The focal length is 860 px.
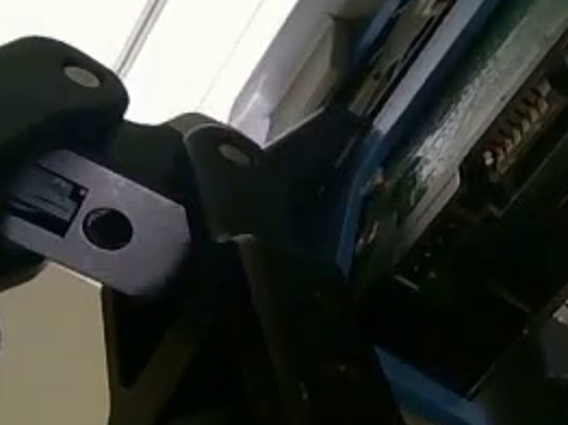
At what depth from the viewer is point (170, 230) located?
4.37 inches

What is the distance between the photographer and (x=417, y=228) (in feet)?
0.362

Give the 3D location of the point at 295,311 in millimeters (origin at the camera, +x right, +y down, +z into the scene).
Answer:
(1, 10, 90)

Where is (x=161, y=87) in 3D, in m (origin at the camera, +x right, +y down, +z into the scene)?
(-0.034, -0.035, 0.247)

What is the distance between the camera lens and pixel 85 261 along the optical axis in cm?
11.1

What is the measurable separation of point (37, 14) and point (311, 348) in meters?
0.183

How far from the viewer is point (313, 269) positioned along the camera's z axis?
0.098m

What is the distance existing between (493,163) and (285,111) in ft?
0.430

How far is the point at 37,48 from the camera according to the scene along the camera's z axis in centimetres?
11.5

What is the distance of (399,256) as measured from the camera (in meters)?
0.111

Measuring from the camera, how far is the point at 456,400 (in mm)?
109

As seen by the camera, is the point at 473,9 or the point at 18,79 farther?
the point at 473,9

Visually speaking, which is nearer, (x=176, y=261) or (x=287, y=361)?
(x=287, y=361)

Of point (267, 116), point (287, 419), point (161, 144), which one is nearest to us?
point (287, 419)

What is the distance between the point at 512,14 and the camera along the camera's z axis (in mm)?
121

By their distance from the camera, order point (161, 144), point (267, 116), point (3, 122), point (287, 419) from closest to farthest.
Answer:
point (287, 419), point (3, 122), point (161, 144), point (267, 116)

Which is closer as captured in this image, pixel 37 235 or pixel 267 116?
pixel 37 235

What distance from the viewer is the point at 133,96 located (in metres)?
0.250

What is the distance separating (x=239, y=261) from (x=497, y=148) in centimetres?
3.5

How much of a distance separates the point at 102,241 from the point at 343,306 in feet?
0.115

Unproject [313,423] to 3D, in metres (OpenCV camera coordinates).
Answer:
(0.003, 0.019, 0.077)

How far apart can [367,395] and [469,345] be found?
31 mm
